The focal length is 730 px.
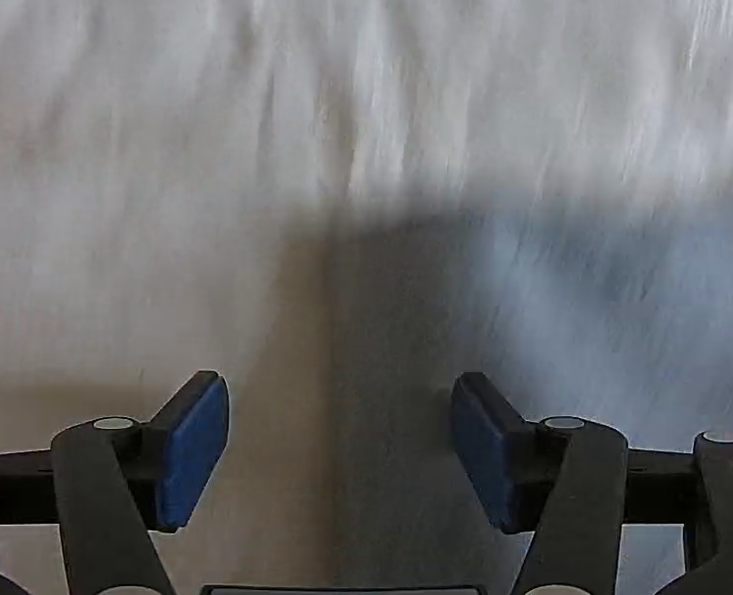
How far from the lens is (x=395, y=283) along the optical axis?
183 millimetres

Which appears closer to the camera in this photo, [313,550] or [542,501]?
[542,501]

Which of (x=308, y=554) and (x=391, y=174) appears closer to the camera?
(x=308, y=554)

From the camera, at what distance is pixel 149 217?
18.6 cm

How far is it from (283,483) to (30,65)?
0.14 meters

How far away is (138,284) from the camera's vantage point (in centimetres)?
17.9

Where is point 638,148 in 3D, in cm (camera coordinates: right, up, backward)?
(8.9, 4.7, -22.2)

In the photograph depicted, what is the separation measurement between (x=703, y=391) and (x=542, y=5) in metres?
0.14

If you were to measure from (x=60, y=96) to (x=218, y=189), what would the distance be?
5.7 cm

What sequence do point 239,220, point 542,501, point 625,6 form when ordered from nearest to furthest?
point 542,501, point 239,220, point 625,6

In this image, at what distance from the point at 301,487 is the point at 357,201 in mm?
78

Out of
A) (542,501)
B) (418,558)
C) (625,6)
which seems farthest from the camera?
(625,6)

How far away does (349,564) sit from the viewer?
0.16 meters

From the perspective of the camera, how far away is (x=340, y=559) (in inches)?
6.38

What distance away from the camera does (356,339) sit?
180 mm

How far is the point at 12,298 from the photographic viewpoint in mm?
171

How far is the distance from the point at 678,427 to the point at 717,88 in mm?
140

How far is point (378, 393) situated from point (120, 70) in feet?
0.39

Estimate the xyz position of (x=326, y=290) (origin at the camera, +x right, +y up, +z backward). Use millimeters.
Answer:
(-10, 2, -187)

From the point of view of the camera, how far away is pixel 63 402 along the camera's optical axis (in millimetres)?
165

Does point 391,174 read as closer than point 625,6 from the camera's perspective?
Yes

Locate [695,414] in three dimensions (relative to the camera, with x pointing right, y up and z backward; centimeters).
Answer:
(8.5, -3.2, -17.4)

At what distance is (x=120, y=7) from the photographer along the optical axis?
207 millimetres
